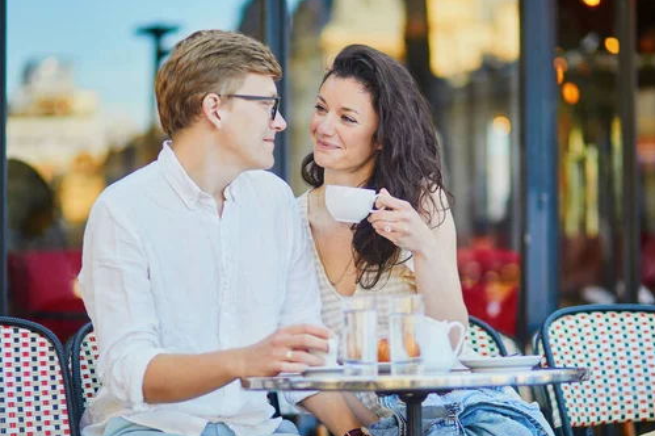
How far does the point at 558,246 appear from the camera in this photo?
13.7ft

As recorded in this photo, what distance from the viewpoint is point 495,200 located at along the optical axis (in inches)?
500

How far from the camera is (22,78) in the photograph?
705 cm

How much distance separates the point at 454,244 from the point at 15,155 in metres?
3.15

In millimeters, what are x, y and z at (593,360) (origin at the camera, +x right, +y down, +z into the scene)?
(769, 411, 3188)

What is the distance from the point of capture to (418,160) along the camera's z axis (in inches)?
112

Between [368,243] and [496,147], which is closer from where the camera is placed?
[368,243]

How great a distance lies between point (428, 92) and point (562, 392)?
27.9 feet

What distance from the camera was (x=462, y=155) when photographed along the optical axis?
12.8 m

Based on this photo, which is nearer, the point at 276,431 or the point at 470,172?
the point at 276,431

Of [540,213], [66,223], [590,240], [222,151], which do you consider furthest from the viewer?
[590,240]

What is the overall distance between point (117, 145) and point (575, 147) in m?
5.84

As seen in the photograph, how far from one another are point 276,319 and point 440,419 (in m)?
0.44

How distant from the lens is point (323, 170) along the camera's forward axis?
301 centimetres

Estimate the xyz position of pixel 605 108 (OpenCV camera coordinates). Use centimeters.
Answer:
(304, -120, 1207)

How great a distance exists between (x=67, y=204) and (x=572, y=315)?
4299 millimetres

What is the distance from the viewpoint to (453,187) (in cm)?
1248

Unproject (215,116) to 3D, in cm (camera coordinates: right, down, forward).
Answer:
(-25, -22, 245)

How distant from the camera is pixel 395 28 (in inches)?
423

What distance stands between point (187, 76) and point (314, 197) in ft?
1.96

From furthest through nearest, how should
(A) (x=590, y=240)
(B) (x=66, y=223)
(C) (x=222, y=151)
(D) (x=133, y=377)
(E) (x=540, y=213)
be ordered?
(A) (x=590, y=240)
(B) (x=66, y=223)
(E) (x=540, y=213)
(C) (x=222, y=151)
(D) (x=133, y=377)

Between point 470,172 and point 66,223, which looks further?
point 470,172

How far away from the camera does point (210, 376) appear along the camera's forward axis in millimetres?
2026
